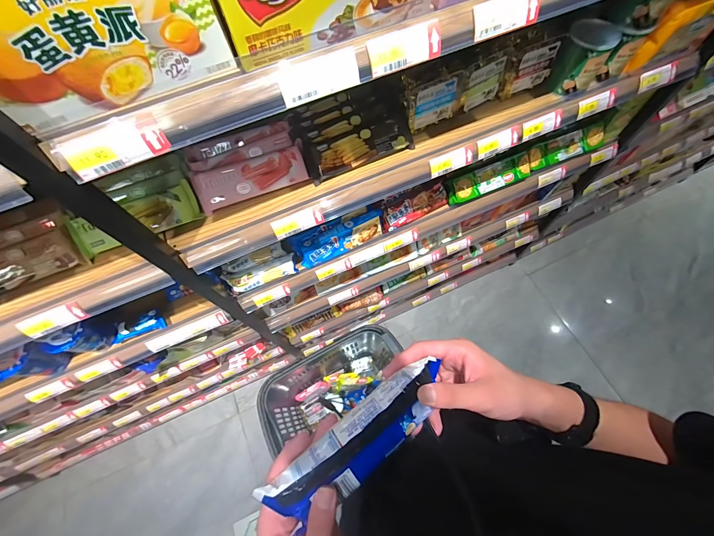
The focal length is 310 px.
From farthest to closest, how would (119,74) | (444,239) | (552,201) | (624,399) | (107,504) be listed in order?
(624,399) > (107,504) > (552,201) > (444,239) > (119,74)

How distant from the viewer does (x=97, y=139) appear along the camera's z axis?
1.071 feet

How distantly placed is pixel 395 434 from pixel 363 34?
0.421m

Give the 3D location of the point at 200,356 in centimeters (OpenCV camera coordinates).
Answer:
(-47.3, 27.0, 95.0)

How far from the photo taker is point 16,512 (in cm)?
127.2

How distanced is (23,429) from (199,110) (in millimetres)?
1112

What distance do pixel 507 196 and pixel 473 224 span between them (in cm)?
13.7

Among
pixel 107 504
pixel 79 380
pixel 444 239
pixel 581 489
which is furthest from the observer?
pixel 107 504

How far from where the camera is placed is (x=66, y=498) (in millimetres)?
1302

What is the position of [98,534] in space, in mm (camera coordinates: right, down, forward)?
(-1051, 1083, 1273)

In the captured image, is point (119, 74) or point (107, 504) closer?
point (119, 74)

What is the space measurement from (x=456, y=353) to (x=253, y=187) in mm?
444

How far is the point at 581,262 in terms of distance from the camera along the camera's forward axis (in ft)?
4.911

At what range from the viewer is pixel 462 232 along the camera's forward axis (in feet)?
3.382

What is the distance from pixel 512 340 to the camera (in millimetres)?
1604

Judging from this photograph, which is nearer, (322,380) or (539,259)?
(322,380)

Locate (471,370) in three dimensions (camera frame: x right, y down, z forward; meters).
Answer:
(0.109, 0.098, 0.299)

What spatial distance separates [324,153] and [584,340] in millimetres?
1734

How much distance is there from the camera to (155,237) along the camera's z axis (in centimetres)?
49.1

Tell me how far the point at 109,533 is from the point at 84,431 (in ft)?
1.769

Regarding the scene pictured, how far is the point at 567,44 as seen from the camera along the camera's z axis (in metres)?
0.582

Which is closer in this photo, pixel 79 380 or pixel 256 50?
pixel 256 50

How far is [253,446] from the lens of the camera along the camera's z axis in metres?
1.354
